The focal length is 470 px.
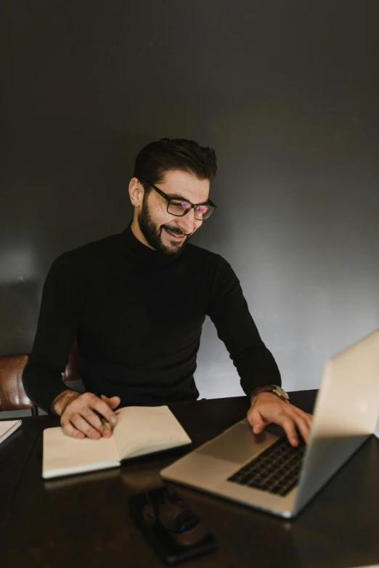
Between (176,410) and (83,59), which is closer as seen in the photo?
(176,410)

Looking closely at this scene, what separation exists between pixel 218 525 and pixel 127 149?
62.7 inches

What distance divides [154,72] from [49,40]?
0.43 meters

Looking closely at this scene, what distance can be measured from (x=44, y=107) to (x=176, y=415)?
1.39 m

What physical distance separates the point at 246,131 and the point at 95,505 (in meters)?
1.70

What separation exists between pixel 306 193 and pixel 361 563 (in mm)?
1746

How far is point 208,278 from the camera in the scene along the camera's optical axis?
1626mm

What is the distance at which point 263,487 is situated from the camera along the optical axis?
0.77 m

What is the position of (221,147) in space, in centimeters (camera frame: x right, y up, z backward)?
(14, 59, -204)

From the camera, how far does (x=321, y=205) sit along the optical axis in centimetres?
217

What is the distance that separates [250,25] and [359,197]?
90cm

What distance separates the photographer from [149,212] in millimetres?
1483

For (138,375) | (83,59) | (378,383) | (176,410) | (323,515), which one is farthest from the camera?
(83,59)

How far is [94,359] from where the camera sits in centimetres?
149

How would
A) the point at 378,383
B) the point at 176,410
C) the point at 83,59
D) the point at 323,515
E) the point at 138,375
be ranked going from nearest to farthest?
1. the point at 323,515
2. the point at 378,383
3. the point at 176,410
4. the point at 138,375
5. the point at 83,59

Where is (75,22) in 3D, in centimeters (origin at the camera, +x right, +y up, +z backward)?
(-45, 104, -185)

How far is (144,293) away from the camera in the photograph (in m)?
1.51

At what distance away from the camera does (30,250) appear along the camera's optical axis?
6.36 feet

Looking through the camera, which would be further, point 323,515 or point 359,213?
point 359,213

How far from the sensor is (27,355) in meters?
1.64

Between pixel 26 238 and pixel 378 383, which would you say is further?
pixel 26 238

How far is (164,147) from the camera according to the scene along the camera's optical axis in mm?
1468

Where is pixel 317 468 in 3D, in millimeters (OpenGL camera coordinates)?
(195, -282, -713)
